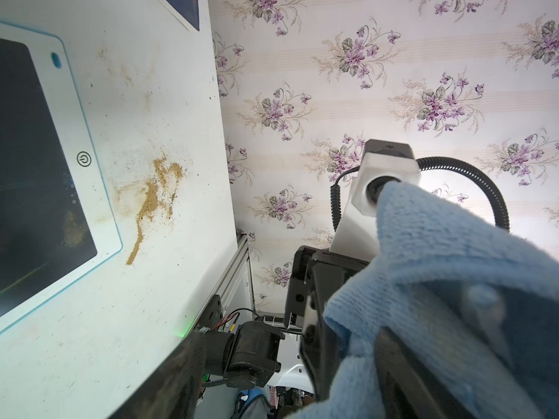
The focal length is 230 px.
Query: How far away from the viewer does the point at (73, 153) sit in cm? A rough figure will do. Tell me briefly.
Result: Roughly 22 centimeters.
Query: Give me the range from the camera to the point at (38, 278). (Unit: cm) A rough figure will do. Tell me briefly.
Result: The point at (38, 278) sits about 20 centimeters away.
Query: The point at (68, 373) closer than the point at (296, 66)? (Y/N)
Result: Y
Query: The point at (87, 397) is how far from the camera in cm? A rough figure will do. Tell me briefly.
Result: I'd say 24 centimeters.
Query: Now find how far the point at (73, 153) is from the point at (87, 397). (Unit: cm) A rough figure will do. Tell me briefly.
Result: approx 22 centimeters
